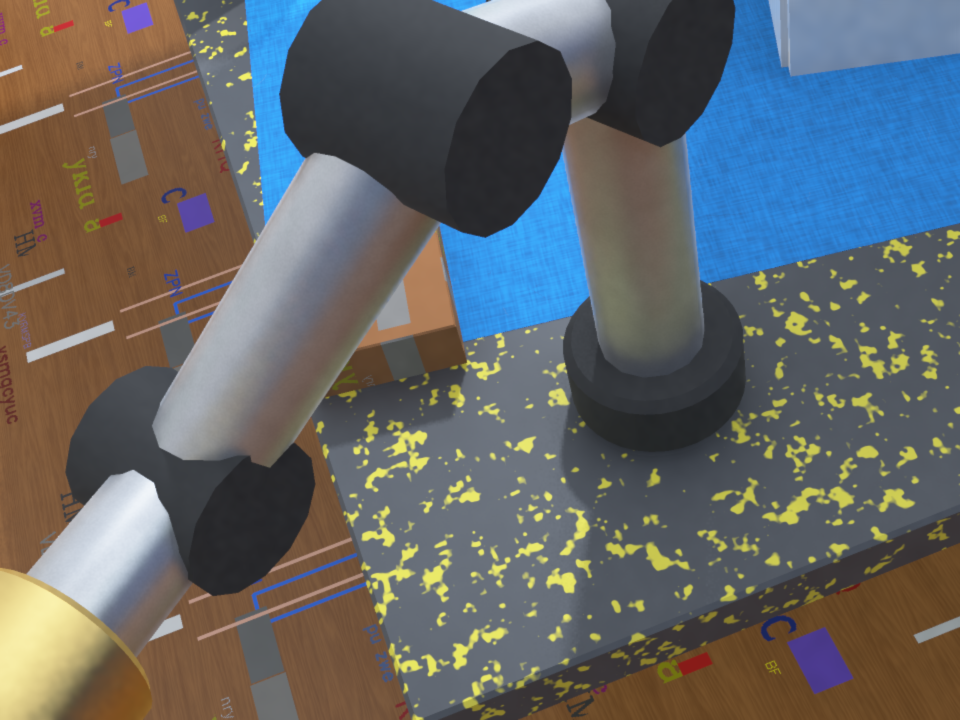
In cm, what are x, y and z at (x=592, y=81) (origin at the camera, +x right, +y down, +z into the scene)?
(3.4, -8.4, 44.7)

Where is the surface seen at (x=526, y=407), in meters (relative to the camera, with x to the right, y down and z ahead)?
(0.020, 0.021, 0.643)

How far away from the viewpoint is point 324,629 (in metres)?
1.293

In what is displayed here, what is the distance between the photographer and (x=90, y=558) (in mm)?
455

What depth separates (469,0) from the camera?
81.7cm

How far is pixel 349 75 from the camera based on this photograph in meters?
0.402

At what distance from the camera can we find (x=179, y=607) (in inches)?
52.51

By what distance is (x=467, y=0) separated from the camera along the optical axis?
0.817 m

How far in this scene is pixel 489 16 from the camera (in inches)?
16.81

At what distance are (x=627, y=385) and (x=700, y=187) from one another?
0.147 meters

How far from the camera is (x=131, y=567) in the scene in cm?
45.9

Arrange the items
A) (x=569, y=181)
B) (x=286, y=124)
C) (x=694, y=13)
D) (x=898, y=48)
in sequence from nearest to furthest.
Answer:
1. (x=286, y=124)
2. (x=694, y=13)
3. (x=569, y=181)
4. (x=898, y=48)

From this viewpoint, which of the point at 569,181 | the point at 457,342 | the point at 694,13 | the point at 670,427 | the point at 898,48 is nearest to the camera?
the point at 694,13

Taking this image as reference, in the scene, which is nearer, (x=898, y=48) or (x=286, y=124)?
(x=286, y=124)

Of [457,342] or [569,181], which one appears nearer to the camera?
[569,181]

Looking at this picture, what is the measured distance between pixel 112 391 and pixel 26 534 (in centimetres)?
98.2

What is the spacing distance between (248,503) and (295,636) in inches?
33.08

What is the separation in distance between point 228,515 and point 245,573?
3.1 centimetres

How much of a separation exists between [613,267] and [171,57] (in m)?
1.379

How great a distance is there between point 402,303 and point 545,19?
0.238 meters

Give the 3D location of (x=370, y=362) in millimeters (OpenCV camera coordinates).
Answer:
(-48, 1, 651)

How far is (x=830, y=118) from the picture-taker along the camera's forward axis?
714 millimetres

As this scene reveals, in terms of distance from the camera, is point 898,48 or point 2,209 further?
point 2,209
